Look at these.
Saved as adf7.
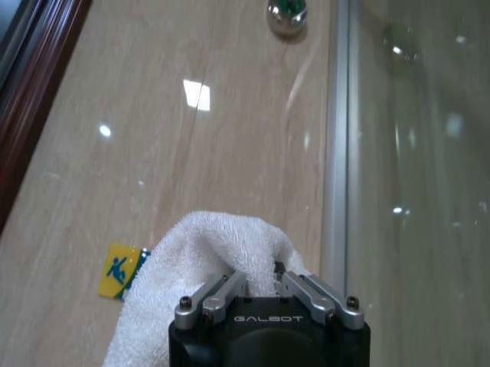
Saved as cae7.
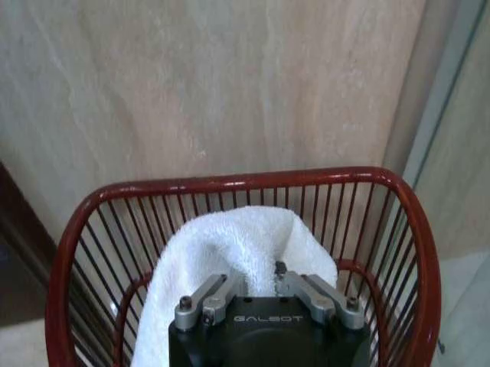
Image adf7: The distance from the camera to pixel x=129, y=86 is 36.9 cm.
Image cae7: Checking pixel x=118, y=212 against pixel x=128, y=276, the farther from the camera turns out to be pixel x=128, y=276.
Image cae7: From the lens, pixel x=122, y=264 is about 37.2 cm away.
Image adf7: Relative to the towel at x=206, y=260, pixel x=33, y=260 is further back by 10.9 cm.
